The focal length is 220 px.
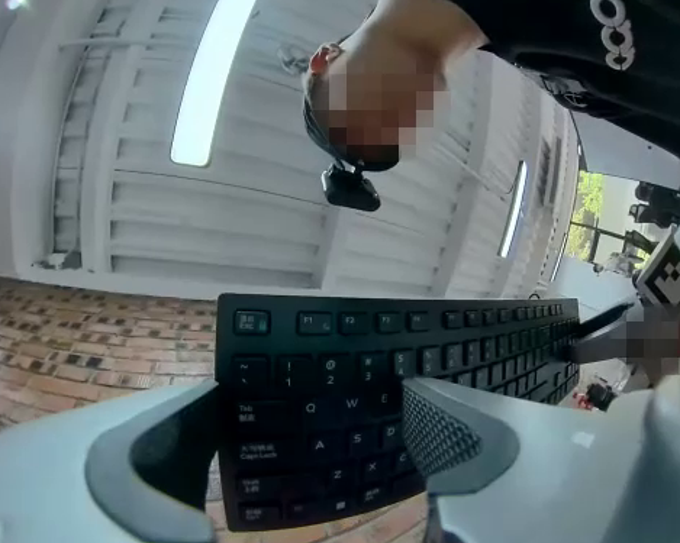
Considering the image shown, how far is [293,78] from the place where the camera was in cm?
116.3

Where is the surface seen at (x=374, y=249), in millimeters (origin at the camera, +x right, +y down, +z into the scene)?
(304, -190, 1913)

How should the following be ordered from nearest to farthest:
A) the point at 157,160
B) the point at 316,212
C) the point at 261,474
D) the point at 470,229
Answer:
the point at 261,474
the point at 157,160
the point at 316,212
the point at 470,229

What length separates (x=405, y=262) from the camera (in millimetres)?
2144

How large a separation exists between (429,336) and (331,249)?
1417 mm

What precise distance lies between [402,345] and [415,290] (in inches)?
93.70

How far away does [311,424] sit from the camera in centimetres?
8.4

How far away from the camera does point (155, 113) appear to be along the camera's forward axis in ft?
2.842

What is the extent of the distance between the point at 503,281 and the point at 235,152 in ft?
12.567

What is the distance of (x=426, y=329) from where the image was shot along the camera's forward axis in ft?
0.358

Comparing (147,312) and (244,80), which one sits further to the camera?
(244,80)

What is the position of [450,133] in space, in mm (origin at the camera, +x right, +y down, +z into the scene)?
(1138, -1380, 1939)

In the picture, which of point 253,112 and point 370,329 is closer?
point 370,329

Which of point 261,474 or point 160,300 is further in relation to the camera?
point 160,300

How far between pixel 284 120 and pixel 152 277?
135.4 cm

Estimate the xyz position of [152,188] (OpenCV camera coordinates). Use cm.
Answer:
(-110.8, -51.4, 100.4)

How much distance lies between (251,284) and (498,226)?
10.813ft

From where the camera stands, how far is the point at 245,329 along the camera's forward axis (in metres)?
0.083

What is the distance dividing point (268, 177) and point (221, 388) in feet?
4.848

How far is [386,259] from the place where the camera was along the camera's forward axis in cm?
201.2

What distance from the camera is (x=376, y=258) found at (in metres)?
1.951

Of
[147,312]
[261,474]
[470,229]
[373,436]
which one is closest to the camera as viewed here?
[261,474]

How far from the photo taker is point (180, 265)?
1218 mm
